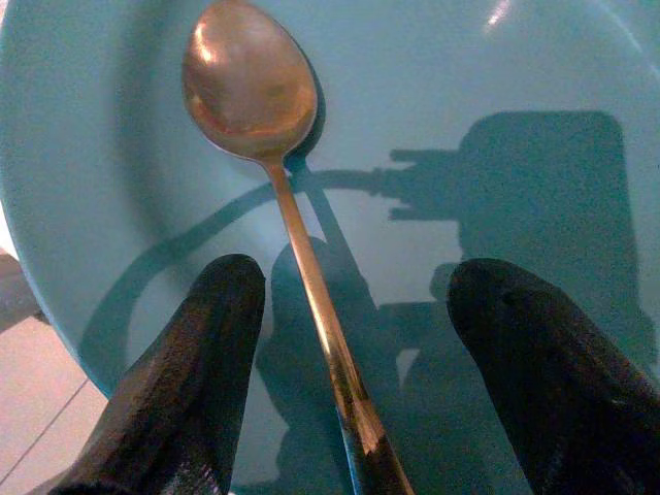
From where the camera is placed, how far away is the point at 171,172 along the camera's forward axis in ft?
0.374

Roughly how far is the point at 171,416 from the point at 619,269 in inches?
4.70

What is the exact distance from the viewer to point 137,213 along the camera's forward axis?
10.8 cm

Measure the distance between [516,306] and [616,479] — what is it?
0.092 ft

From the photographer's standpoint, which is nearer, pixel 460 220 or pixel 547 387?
pixel 547 387

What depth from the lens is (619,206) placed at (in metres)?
0.119

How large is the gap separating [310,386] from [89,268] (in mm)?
60

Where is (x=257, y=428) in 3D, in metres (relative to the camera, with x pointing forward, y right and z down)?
(0.094, -0.016, 0.042)

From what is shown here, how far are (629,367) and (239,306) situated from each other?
0.064m

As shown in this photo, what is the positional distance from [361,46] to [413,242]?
62 millimetres

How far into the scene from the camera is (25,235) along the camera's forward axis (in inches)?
3.65

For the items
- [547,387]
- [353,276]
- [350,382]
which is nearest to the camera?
[547,387]

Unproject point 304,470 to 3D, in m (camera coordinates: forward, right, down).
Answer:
(0.091, -0.006, 0.050)

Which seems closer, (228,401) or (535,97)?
(228,401)

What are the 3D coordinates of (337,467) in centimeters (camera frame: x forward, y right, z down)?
(9.2, 0.2, 5.0)

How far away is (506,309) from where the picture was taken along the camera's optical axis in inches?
3.04

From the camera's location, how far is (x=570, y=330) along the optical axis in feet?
0.218

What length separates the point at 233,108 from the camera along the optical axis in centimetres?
11.6

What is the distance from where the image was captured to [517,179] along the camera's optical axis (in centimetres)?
12.3

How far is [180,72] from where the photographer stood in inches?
4.62

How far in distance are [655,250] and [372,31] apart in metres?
0.102

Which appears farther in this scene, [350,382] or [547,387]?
[350,382]

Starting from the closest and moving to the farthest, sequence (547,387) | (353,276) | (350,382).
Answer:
(547,387), (350,382), (353,276)
